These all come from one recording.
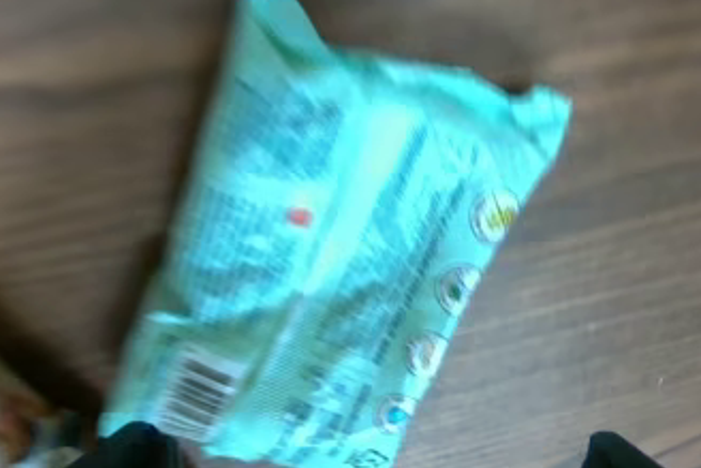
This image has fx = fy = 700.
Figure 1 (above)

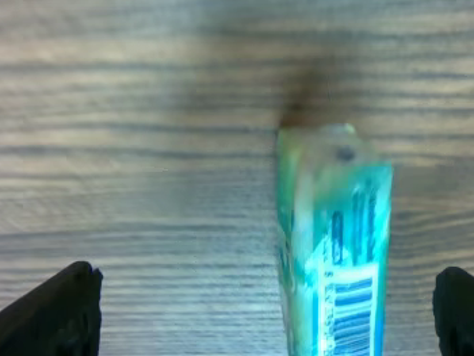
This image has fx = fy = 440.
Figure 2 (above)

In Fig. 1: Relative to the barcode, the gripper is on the right.
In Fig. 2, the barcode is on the right.
